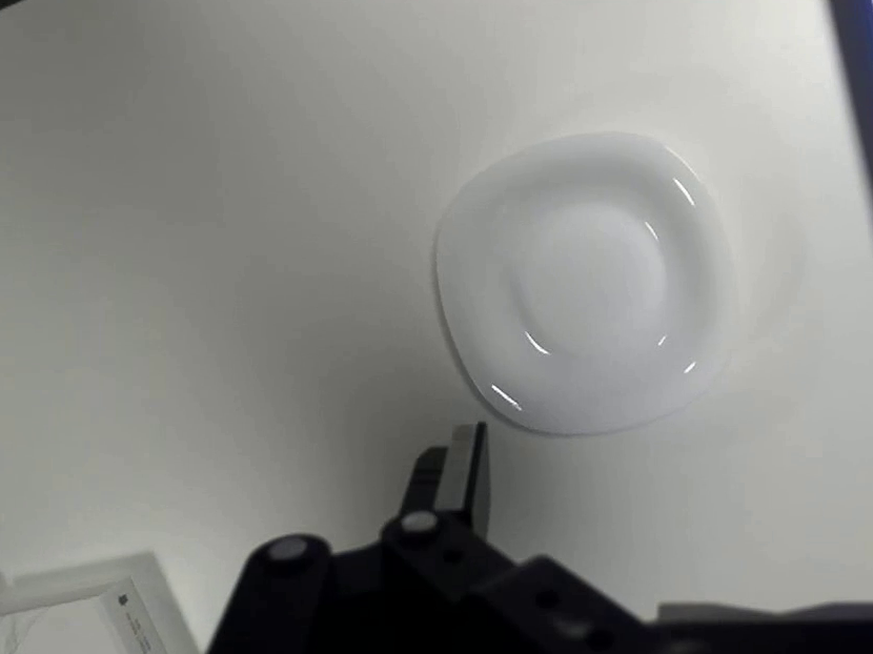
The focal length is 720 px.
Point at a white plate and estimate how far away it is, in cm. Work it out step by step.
Pixel: (587, 284)
Opposite edges: (560, 139), (609, 433)
Size in pixels = sqrt((609 - 560)**2 + (433 - 139)**2) = 298 px
Real size ~ 22.5 cm
Depth = focal length * real size / size in pixels = 720 * 22.5 / 298 = 54.4 cm
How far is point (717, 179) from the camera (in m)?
0.52
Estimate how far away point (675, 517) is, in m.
0.60
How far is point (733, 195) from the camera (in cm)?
51.8
